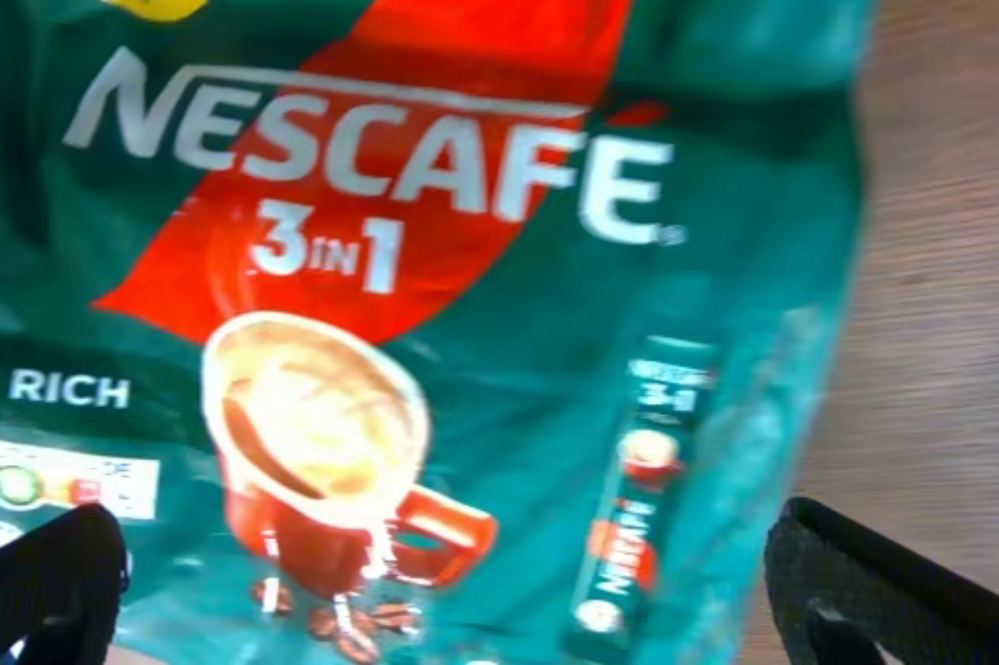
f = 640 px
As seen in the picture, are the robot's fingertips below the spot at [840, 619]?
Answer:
no
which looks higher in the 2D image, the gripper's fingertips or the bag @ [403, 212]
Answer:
the bag @ [403, 212]
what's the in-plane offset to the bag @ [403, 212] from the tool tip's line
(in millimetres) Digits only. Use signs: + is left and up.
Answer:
(11, 33)
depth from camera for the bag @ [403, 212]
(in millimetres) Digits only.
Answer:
129
